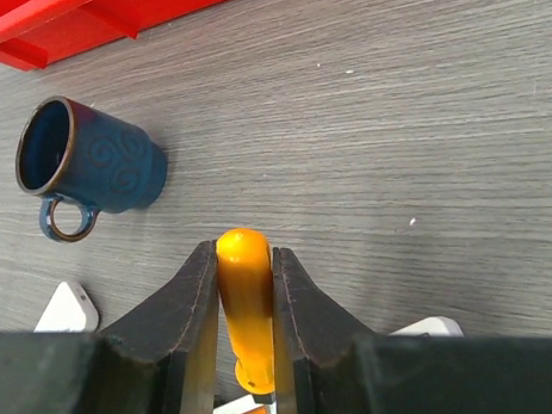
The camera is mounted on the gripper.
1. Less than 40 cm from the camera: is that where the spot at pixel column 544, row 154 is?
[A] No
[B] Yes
B
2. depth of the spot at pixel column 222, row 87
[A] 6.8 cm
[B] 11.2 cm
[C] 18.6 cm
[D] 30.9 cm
D
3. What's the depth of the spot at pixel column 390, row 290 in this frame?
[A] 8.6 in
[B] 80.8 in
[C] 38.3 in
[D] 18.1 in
A
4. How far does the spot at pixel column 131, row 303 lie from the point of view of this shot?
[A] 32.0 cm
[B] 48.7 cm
A
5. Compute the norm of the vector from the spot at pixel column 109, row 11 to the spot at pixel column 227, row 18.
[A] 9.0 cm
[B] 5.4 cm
A
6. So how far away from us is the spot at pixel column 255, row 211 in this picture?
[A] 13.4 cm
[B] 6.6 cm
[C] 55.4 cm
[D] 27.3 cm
D
